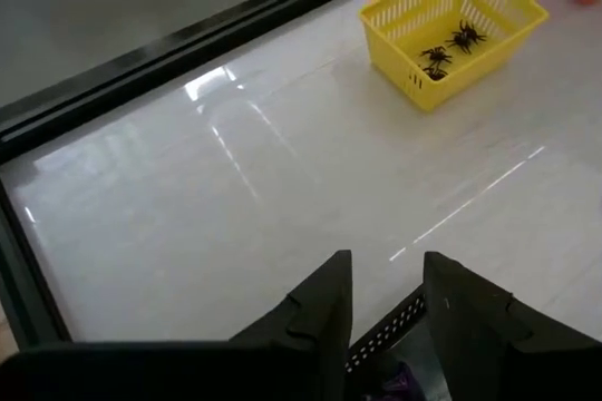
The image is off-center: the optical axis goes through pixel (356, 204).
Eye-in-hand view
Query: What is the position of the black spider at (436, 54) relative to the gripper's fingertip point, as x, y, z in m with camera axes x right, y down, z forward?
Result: (0.075, -0.179, 0.275)
